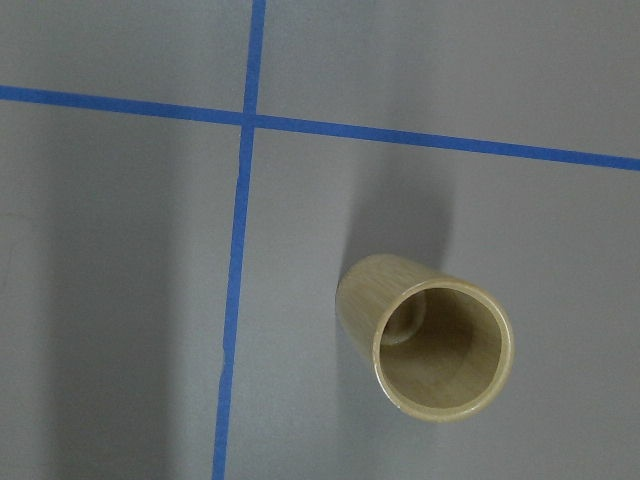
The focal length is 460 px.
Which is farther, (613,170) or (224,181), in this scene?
(613,170)

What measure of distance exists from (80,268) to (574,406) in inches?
16.92

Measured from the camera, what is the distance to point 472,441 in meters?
0.400

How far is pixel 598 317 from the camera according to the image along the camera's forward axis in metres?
0.402

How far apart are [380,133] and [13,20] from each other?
0.283 metres

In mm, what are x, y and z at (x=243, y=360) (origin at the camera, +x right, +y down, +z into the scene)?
(-63, 98, 373)

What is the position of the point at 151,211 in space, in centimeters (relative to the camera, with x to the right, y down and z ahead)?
(-13.0, -2.1, 35.5)

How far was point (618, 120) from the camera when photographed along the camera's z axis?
389 mm

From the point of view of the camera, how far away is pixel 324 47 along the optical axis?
1.175ft

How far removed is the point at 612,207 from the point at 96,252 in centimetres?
42.5

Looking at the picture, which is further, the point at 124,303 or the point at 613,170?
the point at 613,170

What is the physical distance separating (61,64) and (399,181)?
269 millimetres

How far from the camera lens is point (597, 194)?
0.392 m

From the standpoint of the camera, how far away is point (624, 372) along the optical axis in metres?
0.409

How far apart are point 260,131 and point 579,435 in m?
0.382

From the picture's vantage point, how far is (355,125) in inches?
14.41

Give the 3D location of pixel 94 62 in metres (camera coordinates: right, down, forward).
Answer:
(-0.168, -0.130, 0.341)

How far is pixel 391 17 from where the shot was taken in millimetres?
362

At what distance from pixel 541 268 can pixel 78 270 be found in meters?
0.375

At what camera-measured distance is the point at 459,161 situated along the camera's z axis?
0.378 metres
